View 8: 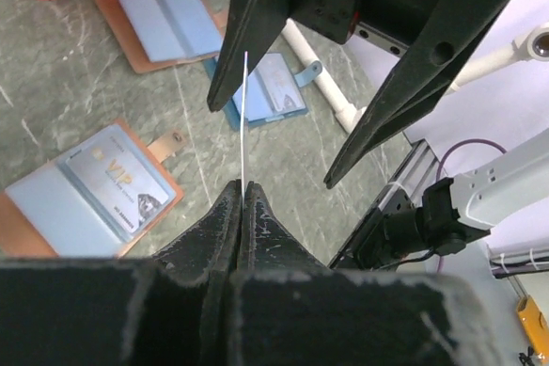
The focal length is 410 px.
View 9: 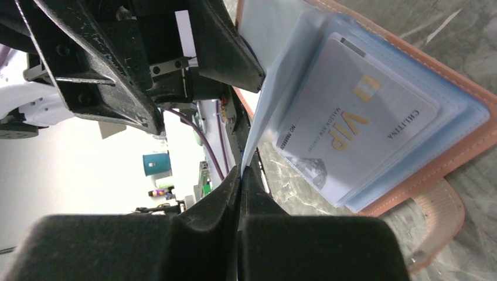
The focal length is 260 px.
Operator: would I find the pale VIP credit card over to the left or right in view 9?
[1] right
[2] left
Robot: 1
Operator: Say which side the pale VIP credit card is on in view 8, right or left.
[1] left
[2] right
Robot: 1
